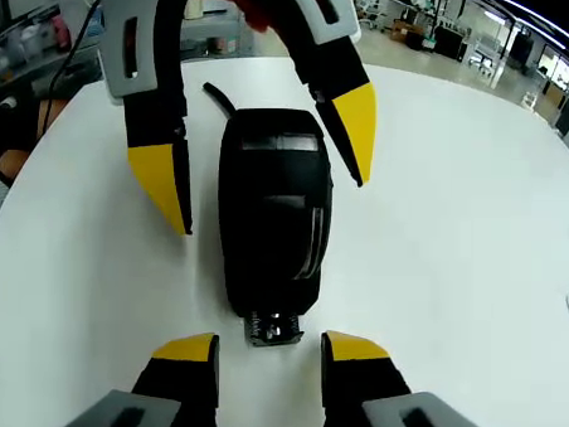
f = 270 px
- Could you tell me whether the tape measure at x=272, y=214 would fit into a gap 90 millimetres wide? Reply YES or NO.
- YES
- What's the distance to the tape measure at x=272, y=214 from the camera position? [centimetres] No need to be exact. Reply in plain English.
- The z-distance from the camera to the tape measure at x=272, y=214 is 10 centimetres.
